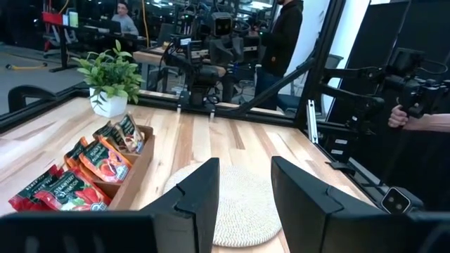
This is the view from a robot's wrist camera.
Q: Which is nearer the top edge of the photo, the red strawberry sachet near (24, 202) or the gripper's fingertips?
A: the gripper's fingertips
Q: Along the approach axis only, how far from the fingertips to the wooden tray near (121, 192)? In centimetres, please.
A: about 13.7 centimetres
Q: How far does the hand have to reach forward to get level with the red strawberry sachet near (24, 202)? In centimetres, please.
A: about 8.1 centimetres
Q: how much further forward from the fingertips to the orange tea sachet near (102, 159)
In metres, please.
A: about 0.183 metres
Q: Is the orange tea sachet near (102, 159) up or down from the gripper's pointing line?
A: down
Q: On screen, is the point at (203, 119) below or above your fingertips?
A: above
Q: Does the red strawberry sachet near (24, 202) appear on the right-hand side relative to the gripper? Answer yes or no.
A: no
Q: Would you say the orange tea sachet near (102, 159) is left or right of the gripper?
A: left
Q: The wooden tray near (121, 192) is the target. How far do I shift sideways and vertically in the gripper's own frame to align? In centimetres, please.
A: left 13.9 centimetres; down 11.3 centimetres
